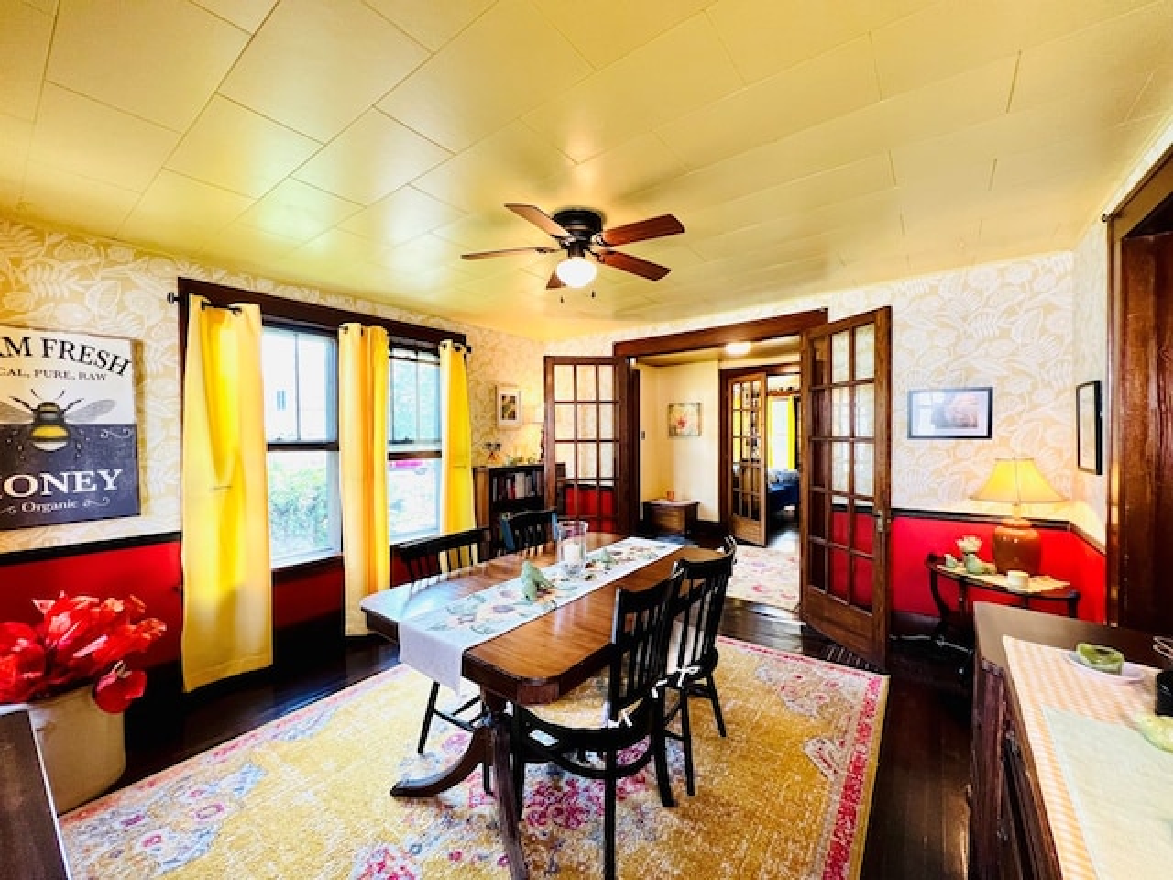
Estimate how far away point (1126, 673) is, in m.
1.177
